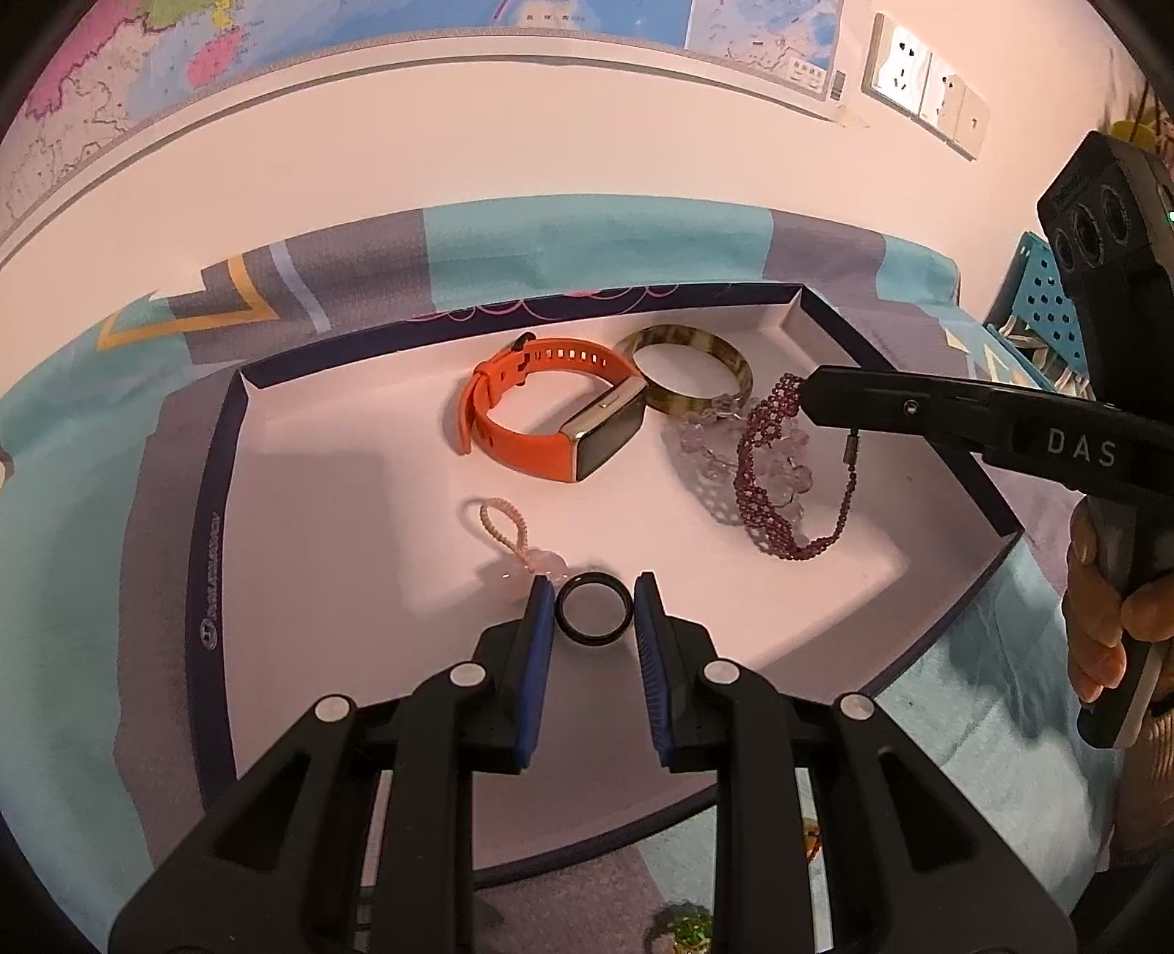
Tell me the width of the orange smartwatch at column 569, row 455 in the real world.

Around 6.5 centimeters, I'd say.

